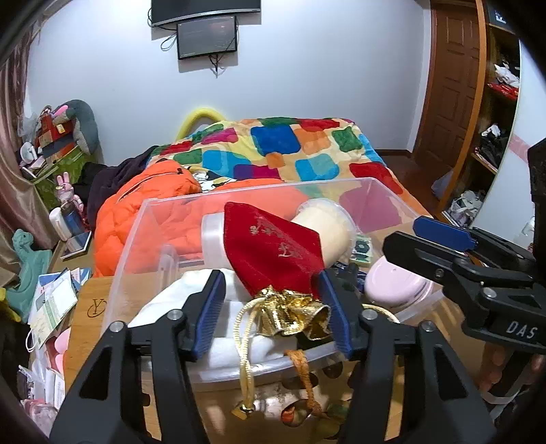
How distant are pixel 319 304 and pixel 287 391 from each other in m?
0.087

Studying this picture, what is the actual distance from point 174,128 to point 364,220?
154.3 centimetres

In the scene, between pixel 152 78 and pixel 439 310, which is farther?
pixel 152 78

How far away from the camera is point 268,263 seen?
0.370ft

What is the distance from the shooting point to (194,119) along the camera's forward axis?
132.3 cm

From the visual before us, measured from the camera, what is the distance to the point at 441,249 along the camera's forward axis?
8.0cm

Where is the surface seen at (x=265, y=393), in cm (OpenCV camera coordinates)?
(-0.6, 12.3, 11.1)

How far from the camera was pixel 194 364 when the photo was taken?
0.219 feet

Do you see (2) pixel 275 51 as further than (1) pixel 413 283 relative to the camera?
Yes

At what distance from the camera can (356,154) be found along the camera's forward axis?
2.056ft

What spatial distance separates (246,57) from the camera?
3.704ft

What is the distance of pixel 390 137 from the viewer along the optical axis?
1.889 meters

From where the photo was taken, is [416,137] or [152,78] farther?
[416,137]

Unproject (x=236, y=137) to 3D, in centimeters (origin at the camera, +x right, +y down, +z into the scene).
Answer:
(-13.0, -29.6, 70.2)

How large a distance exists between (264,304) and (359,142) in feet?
2.302

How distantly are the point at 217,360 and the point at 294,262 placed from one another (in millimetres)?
64

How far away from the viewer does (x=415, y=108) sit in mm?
1669

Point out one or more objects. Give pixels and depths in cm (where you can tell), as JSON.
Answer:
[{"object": "red pouch", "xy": [273, 246], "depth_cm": 11.5}, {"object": "clear bin", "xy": [137, 225]}]
